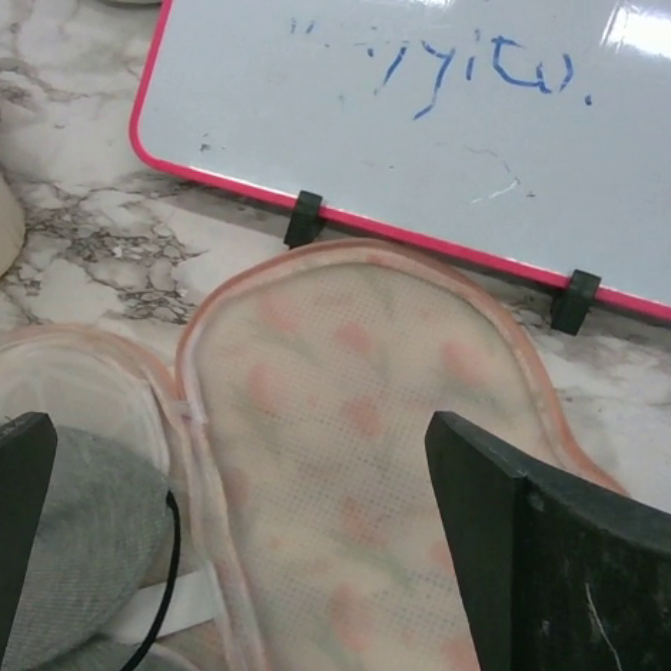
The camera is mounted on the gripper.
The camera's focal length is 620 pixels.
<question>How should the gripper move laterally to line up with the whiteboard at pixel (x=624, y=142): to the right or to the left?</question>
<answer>right</answer>
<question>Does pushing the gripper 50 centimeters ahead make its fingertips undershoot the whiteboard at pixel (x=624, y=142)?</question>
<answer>no</answer>
